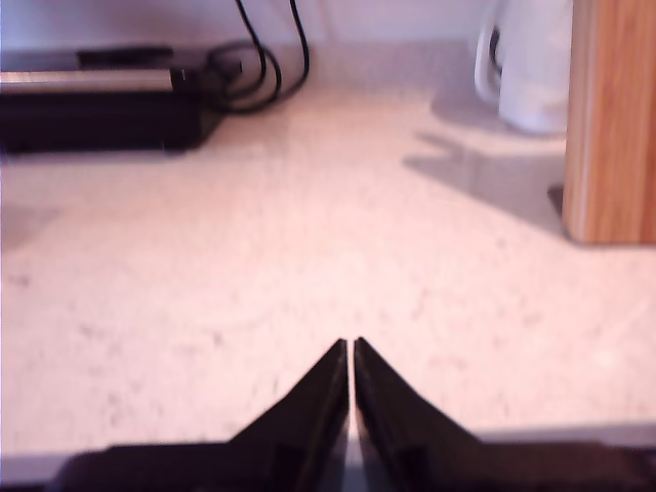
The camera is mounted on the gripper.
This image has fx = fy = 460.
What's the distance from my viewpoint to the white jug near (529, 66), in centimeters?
It's about 54.2 cm away.
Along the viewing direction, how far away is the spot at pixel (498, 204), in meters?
That's 0.391 m.
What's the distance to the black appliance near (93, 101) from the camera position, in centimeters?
I'd estimate 49.7 cm.
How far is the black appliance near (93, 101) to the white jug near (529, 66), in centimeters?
They're about 48.8 cm apart.
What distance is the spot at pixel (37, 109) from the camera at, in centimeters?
Approximately 49.2 cm.
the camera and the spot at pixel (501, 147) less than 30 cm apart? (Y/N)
N
